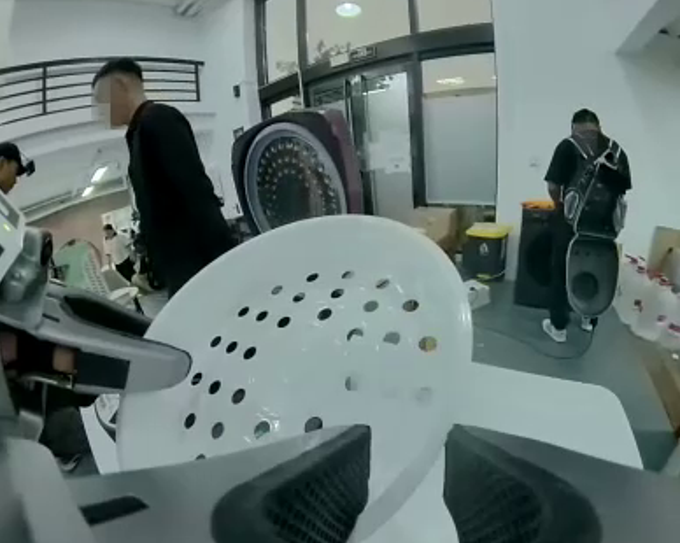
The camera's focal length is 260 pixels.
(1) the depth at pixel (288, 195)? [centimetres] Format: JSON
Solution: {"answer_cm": 43}
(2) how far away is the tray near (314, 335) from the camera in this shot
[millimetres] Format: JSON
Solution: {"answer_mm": 166}
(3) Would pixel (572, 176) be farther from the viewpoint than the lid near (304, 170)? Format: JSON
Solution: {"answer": true}
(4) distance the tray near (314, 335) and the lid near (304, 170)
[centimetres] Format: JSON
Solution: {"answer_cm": 29}
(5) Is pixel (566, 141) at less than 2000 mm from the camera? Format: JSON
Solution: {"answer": true}
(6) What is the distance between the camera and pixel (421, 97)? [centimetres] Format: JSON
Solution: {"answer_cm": 270}
